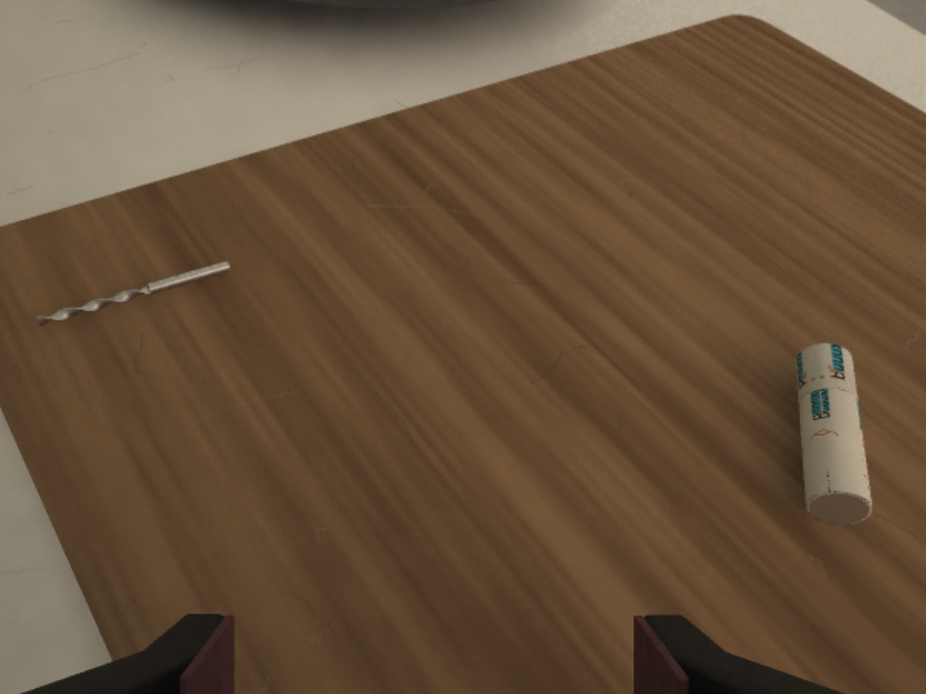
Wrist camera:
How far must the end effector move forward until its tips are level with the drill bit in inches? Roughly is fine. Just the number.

3

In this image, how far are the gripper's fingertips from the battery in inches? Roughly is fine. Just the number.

5

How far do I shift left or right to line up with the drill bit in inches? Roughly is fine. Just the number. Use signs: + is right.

-3

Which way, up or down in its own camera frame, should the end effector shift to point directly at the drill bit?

up

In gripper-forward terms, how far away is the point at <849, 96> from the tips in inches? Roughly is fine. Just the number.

8

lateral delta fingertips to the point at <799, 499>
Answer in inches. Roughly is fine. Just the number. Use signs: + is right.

4

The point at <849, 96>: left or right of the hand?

right

